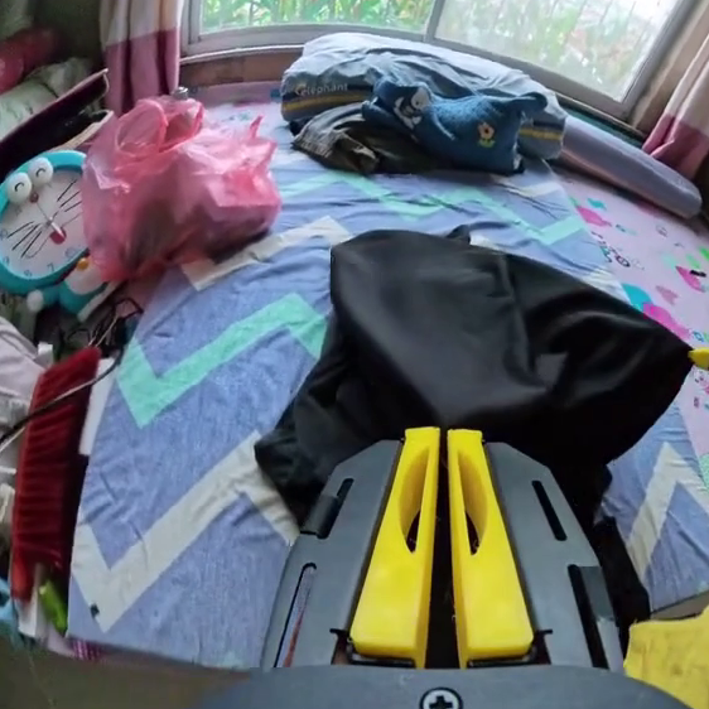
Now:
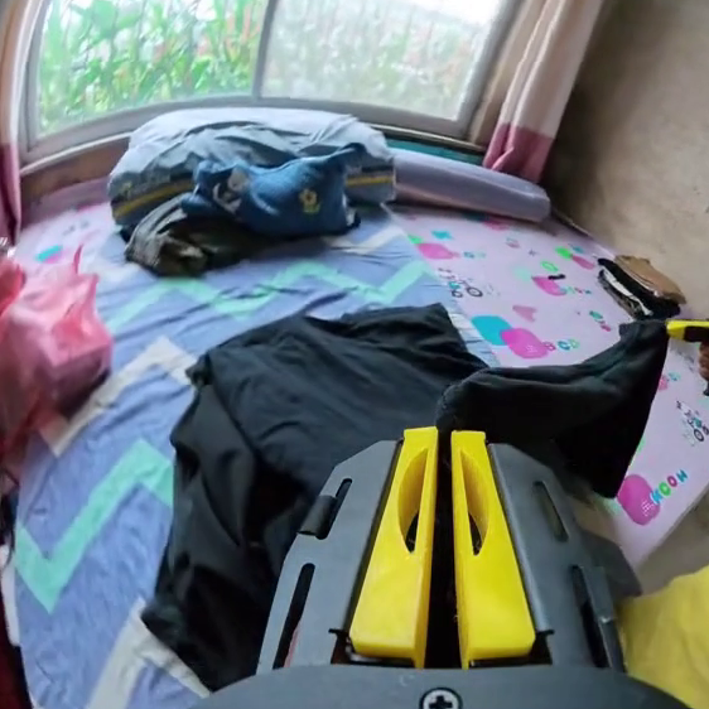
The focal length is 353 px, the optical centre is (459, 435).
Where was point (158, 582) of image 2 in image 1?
[281, 420]
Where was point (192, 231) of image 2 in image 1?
[368, 134]
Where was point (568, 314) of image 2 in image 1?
[705, 310]
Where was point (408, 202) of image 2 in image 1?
[566, 166]
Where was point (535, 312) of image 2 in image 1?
[676, 297]
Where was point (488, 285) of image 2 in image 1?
[636, 260]
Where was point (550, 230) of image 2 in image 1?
[696, 229]
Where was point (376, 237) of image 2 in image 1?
[538, 187]
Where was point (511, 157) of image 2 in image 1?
[671, 148]
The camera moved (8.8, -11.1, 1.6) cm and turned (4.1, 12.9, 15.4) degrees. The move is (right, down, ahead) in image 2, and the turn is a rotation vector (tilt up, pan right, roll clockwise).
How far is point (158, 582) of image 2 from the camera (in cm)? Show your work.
In image 1: (281, 420)
Lens distortion: too large to triangulate
Depth ≈ 33.4 cm
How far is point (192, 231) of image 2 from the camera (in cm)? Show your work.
In image 1: (368, 134)
Lens distortion: too large to triangulate
Depth ≈ 65.3 cm
